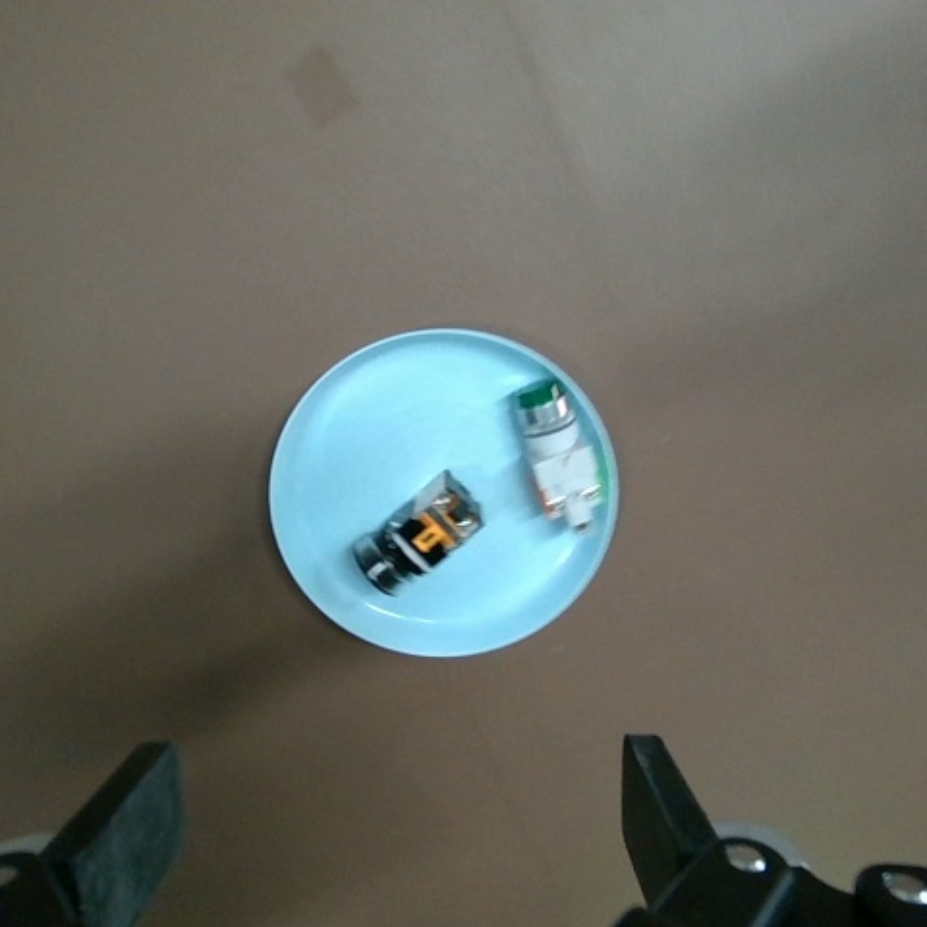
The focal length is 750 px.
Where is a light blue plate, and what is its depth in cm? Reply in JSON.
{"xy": [416, 406], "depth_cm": 39.9}
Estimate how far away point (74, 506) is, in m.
0.409
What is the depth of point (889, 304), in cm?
39.6
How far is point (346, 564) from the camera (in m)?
0.423
